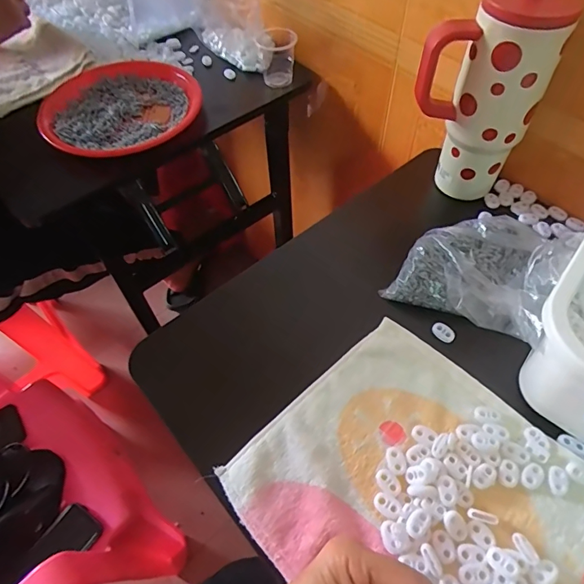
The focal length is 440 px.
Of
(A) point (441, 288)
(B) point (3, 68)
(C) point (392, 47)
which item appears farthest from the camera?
(B) point (3, 68)

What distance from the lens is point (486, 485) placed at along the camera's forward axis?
35.1 centimetres

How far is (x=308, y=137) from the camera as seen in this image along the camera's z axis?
0.844 meters

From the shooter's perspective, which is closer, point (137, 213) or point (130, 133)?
point (130, 133)

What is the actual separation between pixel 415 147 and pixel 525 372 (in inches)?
15.69

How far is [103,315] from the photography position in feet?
4.509

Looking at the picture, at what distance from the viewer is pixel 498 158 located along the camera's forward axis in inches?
19.68

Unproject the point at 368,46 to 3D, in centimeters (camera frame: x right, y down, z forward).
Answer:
(11.0, -35.5, 63.6)

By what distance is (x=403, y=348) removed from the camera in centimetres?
42.5

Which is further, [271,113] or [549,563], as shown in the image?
[271,113]

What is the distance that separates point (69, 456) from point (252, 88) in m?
0.747

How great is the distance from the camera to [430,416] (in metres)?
0.387

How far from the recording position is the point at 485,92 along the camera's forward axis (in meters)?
0.435

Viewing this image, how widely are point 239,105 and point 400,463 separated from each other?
0.600 metres

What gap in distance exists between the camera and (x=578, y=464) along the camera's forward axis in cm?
35.7

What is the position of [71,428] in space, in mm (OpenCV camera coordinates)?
(-432, 268, 861)

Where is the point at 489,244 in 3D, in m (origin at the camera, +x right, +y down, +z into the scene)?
(0.202, -0.048, 0.449)

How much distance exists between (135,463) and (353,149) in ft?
3.068

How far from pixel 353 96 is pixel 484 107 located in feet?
1.015

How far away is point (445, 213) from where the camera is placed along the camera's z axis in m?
0.577

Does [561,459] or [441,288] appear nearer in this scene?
[561,459]

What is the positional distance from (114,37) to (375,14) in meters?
0.467

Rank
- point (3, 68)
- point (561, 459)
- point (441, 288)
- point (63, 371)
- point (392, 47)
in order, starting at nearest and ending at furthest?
point (561, 459) → point (441, 288) → point (392, 47) → point (3, 68) → point (63, 371)
